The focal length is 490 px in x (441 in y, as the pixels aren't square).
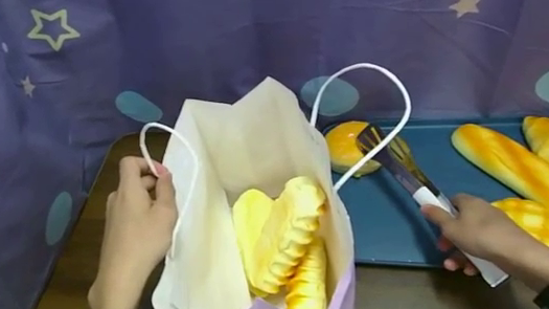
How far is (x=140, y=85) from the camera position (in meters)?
0.77

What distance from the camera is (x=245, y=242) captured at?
605 millimetres

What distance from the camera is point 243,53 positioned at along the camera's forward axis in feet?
2.33

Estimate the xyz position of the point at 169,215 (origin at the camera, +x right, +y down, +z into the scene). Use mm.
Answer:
(-90, 59, 414)

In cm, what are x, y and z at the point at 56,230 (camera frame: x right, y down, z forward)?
(-30.6, 11.9, 65.3)

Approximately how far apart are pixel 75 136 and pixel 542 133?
0.68 m

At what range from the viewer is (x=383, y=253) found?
645 millimetres

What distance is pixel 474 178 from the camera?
0.69 meters

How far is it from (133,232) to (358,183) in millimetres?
402

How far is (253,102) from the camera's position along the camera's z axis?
54.0 cm

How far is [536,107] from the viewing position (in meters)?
0.76

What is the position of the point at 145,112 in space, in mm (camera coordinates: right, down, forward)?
(-220, -81, 817)

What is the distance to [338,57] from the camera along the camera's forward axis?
70.4cm

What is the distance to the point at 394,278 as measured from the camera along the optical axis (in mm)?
630

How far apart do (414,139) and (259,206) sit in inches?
11.75
